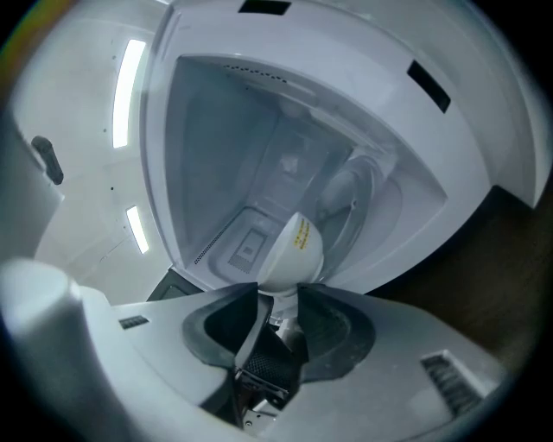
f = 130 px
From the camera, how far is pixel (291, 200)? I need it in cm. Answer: 37.9 centimeters
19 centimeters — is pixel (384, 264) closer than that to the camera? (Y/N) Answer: Y
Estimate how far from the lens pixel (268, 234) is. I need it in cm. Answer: 38.8 centimeters
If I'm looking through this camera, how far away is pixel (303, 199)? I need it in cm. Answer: 36.4 centimeters
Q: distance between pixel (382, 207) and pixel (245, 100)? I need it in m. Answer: 0.184 meters
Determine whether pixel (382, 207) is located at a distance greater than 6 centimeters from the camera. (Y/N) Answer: Y
